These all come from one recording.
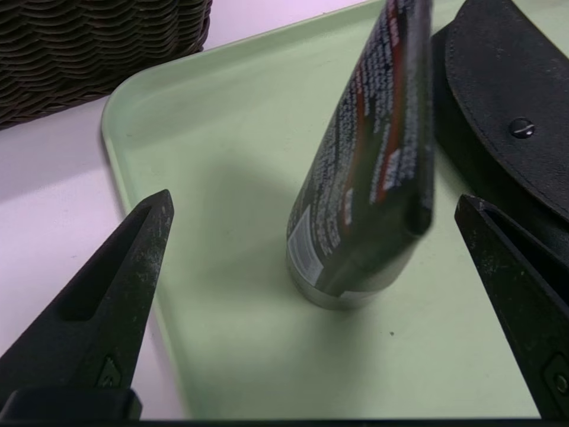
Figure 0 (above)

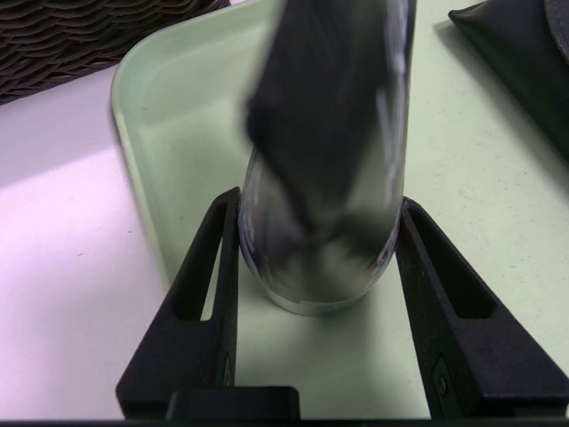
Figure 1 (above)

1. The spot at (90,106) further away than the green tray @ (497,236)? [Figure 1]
Yes.
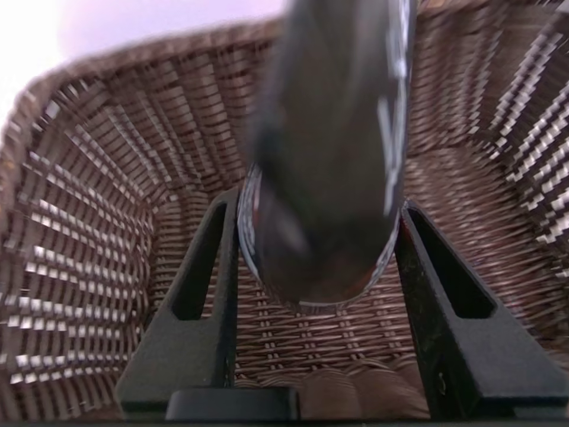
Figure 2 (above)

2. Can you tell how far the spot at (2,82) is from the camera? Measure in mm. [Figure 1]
Roughly 171 mm.
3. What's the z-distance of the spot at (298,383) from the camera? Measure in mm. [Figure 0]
Roughly 155 mm.
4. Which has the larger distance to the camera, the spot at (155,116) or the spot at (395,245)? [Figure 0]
The spot at (155,116).
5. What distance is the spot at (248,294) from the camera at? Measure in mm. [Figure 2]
Roughly 228 mm.
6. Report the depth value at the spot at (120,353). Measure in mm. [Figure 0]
Roughly 80 mm.
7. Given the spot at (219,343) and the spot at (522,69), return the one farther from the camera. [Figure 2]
The spot at (522,69).
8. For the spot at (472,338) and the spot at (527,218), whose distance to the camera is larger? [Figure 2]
The spot at (527,218).
